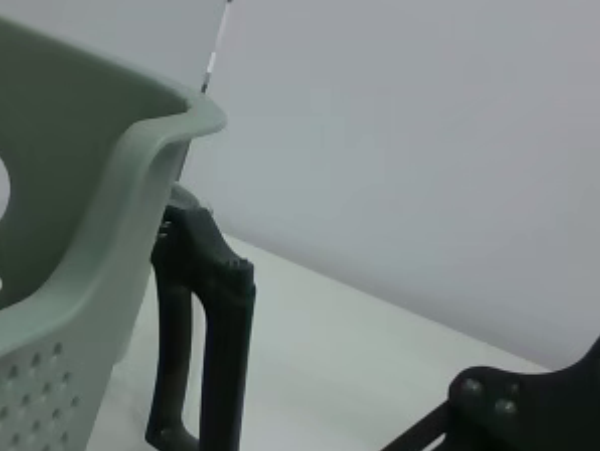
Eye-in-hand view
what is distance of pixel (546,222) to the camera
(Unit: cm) 87.1 cm
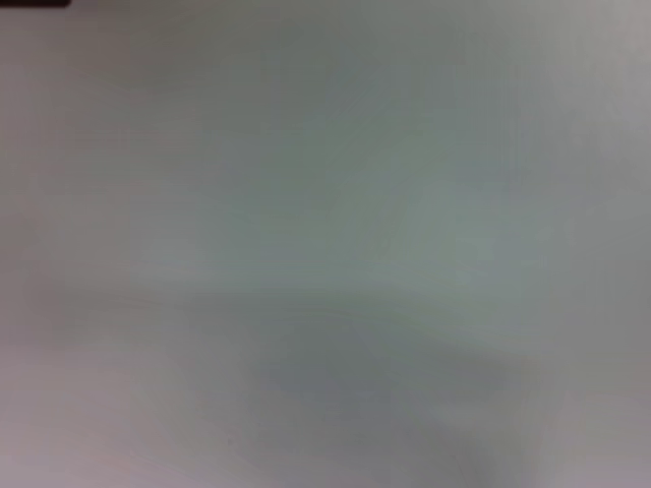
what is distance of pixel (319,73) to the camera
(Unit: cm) 22.0 cm
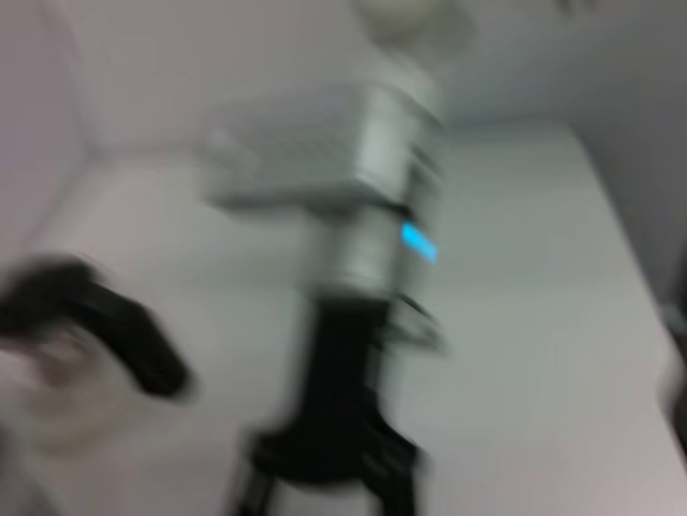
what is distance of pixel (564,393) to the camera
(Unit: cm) 50.4 cm
